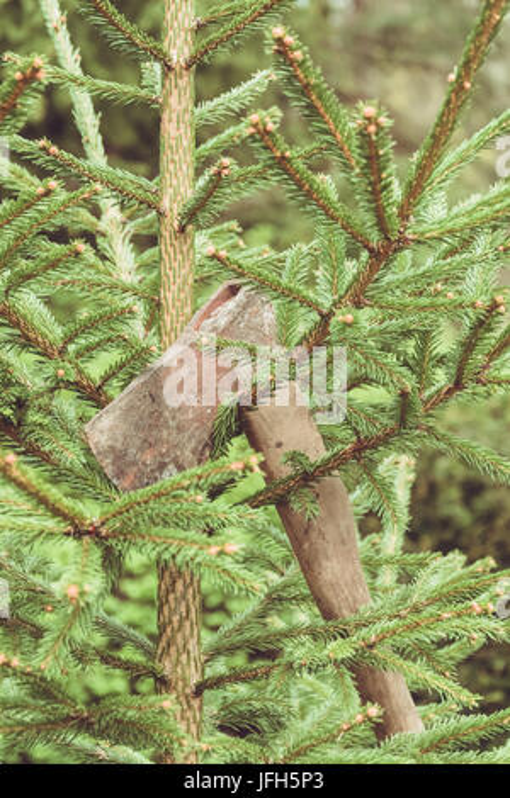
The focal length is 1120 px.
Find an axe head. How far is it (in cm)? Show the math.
Pixel: (160, 423)
Edges: (111, 479), (254, 292)
Span in the image = √((254 - 111)² + (479 - 292)²) = 235 px
Physical span ≈ 17.2 cm
Depth = focal length · physical span / span in the image = 1120 · 17.2 / 235 = 82.0 cm
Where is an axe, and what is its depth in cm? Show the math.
Pixel: (272, 432)
Edges: (167, 350), (422, 727)
Span in the image = √((422 - 167)² + (727 - 350)²) = 455 px
Physical span ≈ 34.6 cm
Depth = focal length · physical span / span in the image = 1120 · 34.6 / 455 = 85.2 cm
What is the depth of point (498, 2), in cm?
62.2
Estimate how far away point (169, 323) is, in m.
0.96
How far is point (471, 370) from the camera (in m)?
0.79
